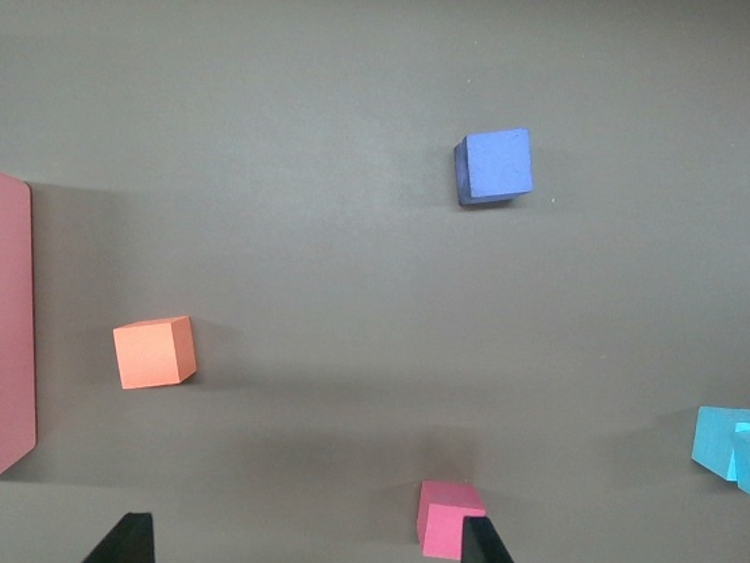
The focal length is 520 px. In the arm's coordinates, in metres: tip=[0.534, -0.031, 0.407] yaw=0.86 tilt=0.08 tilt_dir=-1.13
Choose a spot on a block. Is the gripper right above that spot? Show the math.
Block: pixel (157, 347)
Where the gripper would land: (345, 327)
Error right in the picture ≈ -0.186 m
Error up in the picture ≈ -0.009 m
Picture right, in the arm's axes = (cos(yaw), sin(yaw)) = (cos(0.86), sin(0.86)) = (0.652, 0.758)
Picture up, in the arm's axes = (-sin(yaw), cos(yaw)) = (-0.758, 0.652)
Move = error right × picture right + error up × picture up = -0.186 × (0.652, 0.758) + (-0.009) × (-0.758, 0.652) = (-0.114, -0.147) m
New position = tip + move = (0.534, -0.031) + (-0.114, -0.147) = (0.420, -0.178) m
Length of the move = √((-0.114)² + (-0.147)²) = 0.186 m
Lined up (within 0.02 m)? 0.186 ≥ 0.02, so no
